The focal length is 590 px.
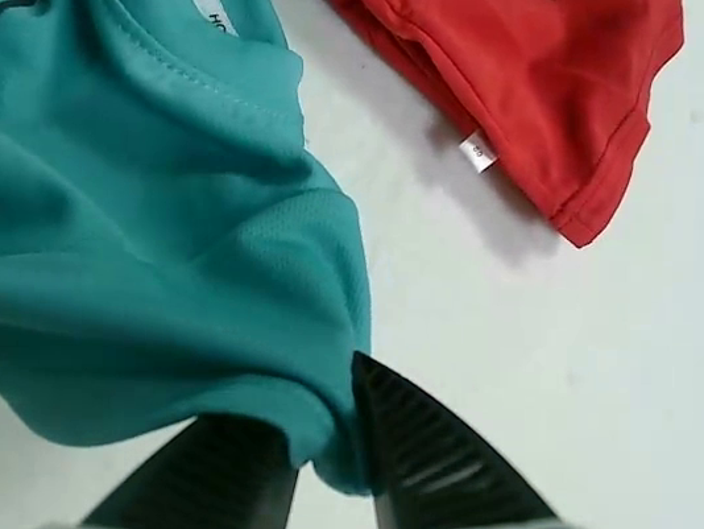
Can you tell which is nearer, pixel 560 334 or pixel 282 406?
pixel 282 406

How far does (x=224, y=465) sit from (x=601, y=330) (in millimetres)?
232

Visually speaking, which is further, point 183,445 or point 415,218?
point 415,218

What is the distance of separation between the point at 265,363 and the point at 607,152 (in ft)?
0.626

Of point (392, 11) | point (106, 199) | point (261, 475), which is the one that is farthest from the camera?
point (392, 11)

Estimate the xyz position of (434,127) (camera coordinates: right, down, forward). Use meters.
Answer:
(0.035, -0.057, 0.250)

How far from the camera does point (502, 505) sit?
8.6 centimetres

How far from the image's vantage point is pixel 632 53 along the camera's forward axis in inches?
10.10

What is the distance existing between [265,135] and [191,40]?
0.038m

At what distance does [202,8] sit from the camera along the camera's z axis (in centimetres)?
19.8

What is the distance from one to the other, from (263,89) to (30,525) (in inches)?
5.91

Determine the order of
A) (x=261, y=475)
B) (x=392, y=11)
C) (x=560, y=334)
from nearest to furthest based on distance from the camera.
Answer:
(x=261, y=475), (x=392, y=11), (x=560, y=334)

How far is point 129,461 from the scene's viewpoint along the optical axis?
189 millimetres

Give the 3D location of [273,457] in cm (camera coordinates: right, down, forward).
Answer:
(-1.3, 3.3, 10.1)

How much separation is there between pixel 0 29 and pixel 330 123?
0.355ft

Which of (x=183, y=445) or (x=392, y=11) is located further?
(x=392, y=11)

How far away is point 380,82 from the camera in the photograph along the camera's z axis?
0.791ft

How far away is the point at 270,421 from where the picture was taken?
0.358ft

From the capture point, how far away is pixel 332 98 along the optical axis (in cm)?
23.2

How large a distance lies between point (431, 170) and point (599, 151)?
7.0 cm

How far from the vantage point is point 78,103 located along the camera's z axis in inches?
6.78

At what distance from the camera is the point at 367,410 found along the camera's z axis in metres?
0.116

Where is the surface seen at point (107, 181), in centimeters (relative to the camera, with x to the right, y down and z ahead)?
(-6.8, -2.3, 16.9)
